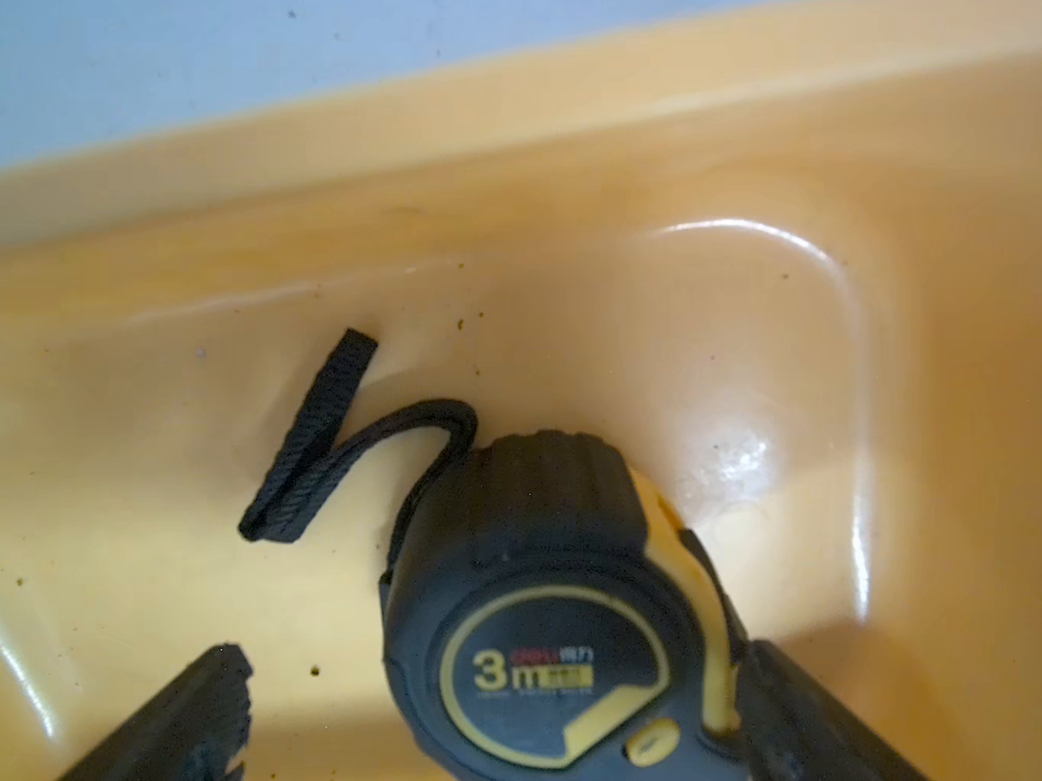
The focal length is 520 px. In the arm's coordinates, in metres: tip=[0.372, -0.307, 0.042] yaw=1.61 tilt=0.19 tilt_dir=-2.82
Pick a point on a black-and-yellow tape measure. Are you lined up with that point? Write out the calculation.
Black-and-yellow tape measure: pixel (576, 667)
Going straight down, the gripper lands at: (494, 668)
Error right in the image ≈ 0.013 m
Error up in the image ≈ 0.008 m
Image right, in the arm's axes = (cos(yaw), sin(yaw)) = (cos(1.61), sin(1.61)) = (-0.039, 0.999)
Image up, in the arm's axes = (-sin(yaw), cos(yaw)) = (-0.999, -0.039)
Move = error right × image right + error up × image up = 0.013 × (-0.039, 0.999) + 0.008 × (-0.999, -0.039) = (-0.008, 0.013) m
Goal = tip + move = (0.372, -0.307) + (-0.008, 0.013) = (0.364, -0.294) m
Distance to move = √((-0.008)² + 0.013²) = 0.015 m
Lined up (within 0.02 m)? 0.015 < 0.02, so yes
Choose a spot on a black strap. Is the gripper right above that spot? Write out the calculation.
Black strap: pixel (310, 468)
Going straight down, the gripper lands at: (494, 668)
Error right in the image ≈ -0.041 m
Error up in the image ≈ 0.026 m
Image right, in the arm's axes = (cos(yaw), sin(yaw)) = (cos(1.61), sin(1.61)) = (-0.039, 0.999)
Image up, in the arm's axes = (-sin(yaw), cos(yaw)) = (-0.999, -0.039)
Move = error right × image right + error up × image up = -0.041 × (-0.039, 0.999) + 0.026 × (-0.999, -0.039) = (-0.024, -0.042) m
Goal = tip + move = (0.372, -0.307) + (-0.024, -0.042) = (0.348, -0.349) m
Distance to move = √((-0.024)² + (-0.042)²) = 0.048 m
Lined up (within 0.02 m)? 0.048 ≥ 0.02, so no
